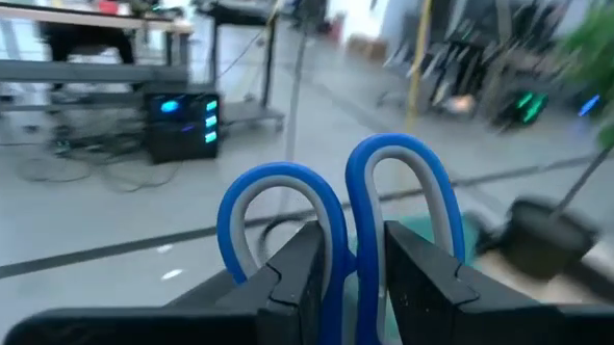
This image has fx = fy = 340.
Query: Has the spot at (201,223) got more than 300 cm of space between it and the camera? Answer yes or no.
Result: No
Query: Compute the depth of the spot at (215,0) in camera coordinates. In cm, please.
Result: 236.6
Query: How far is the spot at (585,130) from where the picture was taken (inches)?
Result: 178.9
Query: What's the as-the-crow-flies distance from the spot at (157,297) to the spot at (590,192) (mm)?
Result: 3432
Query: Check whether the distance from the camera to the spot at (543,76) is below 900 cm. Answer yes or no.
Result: Yes
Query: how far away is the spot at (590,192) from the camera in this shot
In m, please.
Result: 2.837
